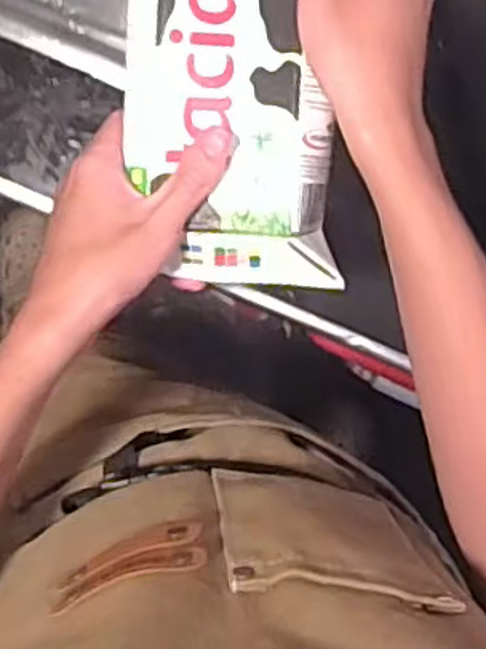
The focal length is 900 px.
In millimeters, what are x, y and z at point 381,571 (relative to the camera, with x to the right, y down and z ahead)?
(62, 109, 407)

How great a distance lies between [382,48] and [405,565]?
0.813 feet

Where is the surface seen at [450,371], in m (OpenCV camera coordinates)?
(0.105, 0.024, 0.455)

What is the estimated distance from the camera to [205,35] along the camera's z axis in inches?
18.35

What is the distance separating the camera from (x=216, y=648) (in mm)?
339

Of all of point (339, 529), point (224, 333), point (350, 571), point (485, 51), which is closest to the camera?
point (350, 571)

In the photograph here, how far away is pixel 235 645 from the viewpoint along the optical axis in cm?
34.3

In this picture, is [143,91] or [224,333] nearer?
[143,91]

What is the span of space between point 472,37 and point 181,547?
19.56 inches

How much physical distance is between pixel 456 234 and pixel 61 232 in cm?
20.3

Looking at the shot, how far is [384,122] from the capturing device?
43.6 cm

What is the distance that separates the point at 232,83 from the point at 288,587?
0.838 feet

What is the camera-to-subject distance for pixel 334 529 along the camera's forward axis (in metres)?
0.437

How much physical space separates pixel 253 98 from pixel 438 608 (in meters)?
0.267

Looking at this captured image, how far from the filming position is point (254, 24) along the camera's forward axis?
0.468 m

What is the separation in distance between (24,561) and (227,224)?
0.693 feet

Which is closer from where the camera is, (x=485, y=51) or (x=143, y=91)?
(x=143, y=91)

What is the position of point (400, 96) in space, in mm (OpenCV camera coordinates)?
(78, -113, 436)

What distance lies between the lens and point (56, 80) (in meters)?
0.717

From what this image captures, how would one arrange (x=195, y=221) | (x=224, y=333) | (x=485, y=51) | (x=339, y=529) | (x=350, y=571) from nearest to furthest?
(x=350, y=571), (x=339, y=529), (x=195, y=221), (x=485, y=51), (x=224, y=333)

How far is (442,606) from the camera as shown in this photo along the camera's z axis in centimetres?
39.1

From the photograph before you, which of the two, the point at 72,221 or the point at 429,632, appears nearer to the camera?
the point at 429,632

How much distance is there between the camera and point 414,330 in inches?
18.34
